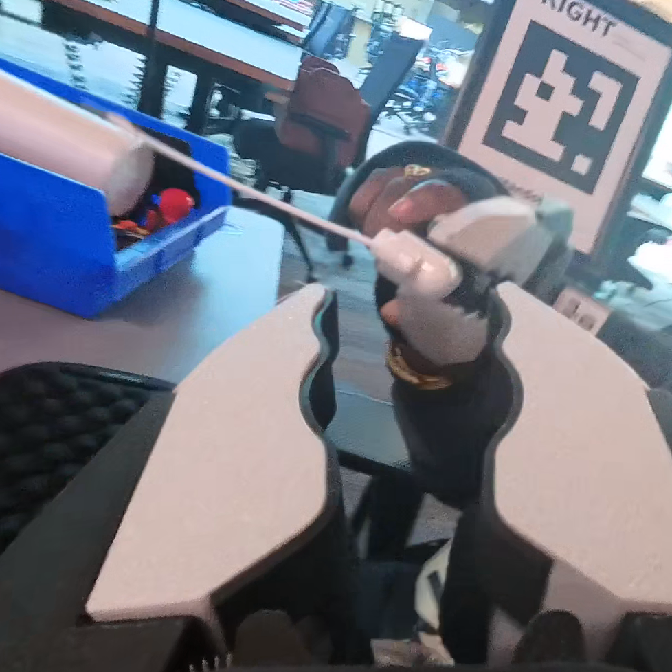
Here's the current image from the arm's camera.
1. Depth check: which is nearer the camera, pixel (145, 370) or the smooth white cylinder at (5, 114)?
pixel (145, 370)
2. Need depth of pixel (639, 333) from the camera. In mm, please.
251
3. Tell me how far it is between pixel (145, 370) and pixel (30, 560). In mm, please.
338
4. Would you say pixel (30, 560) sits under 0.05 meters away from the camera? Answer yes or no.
no
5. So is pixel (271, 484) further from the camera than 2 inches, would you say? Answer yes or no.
yes
